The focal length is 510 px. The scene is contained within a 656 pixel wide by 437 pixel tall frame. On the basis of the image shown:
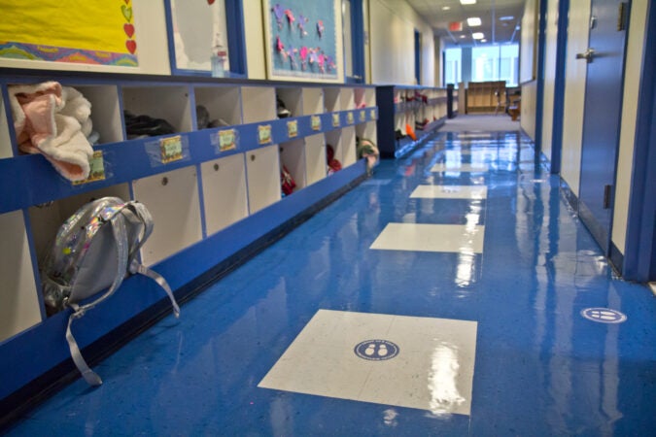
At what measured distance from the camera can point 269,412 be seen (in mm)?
1588

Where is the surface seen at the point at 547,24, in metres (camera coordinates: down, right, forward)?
(-2.57, 2.91, 6.80)

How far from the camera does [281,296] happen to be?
253 cm

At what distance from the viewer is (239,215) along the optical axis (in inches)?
130

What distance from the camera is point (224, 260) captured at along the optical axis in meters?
2.92

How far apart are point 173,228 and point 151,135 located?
54 centimetres

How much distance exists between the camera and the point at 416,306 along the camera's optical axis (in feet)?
7.59

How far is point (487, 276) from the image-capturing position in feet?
8.71

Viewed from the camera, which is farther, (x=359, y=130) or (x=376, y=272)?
(x=359, y=130)

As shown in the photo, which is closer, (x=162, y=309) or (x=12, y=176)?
(x=12, y=176)

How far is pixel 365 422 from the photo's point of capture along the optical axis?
1503 mm

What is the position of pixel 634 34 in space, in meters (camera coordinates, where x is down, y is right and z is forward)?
(-0.87, 1.45, 2.43)

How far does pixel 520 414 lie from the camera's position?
1514mm

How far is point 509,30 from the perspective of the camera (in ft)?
60.5

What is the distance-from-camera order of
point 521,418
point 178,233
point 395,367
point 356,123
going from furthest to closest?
point 356,123, point 178,233, point 395,367, point 521,418

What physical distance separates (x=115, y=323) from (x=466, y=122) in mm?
15609

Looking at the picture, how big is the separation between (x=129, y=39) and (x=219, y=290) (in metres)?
1.36

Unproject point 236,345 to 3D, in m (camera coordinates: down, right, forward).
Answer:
(0.50, -0.36, 2.04)

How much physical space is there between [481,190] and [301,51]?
2.17 meters

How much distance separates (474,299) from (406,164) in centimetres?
490

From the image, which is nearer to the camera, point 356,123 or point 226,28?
point 226,28

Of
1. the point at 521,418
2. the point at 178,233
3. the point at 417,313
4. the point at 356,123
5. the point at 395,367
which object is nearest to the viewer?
the point at 521,418

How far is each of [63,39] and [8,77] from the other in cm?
69
